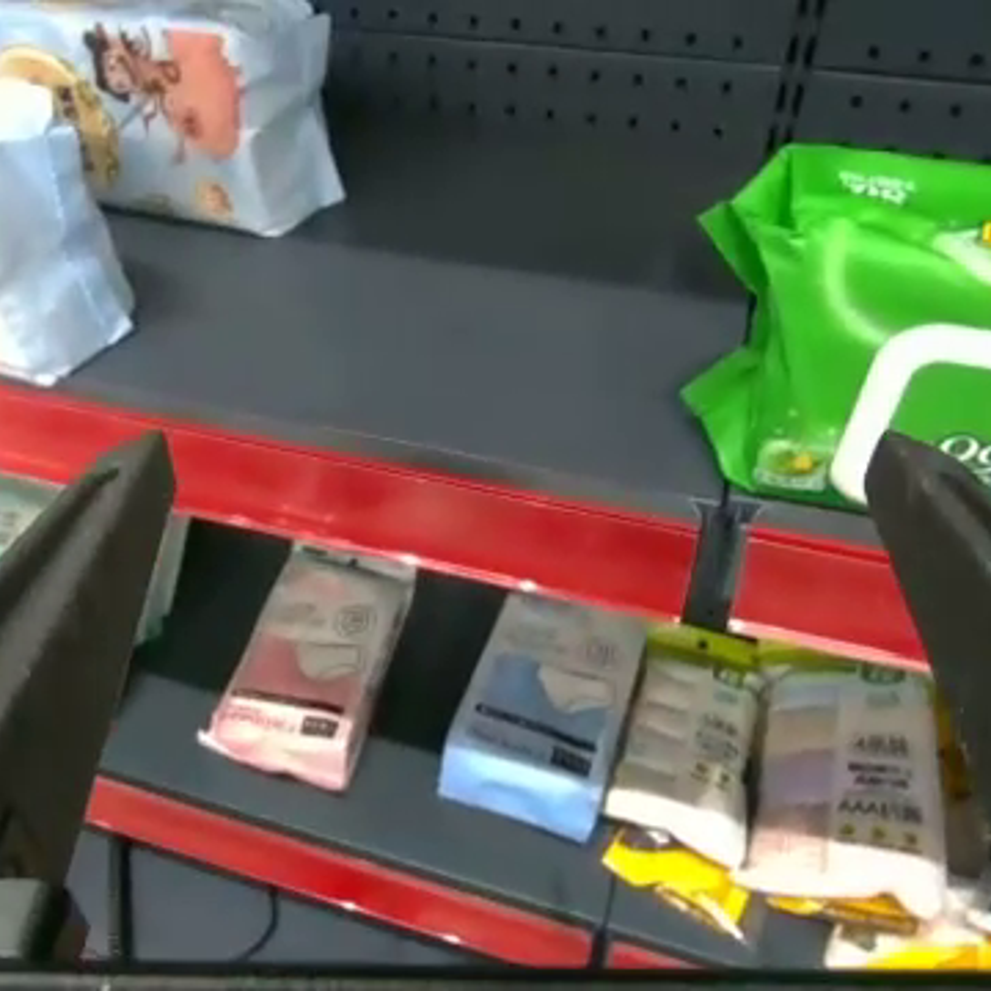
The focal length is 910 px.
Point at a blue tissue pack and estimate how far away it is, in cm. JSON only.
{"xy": [532, 747], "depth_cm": 66.6}
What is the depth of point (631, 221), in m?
0.471
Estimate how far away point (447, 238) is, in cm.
46.4
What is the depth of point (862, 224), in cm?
24.8
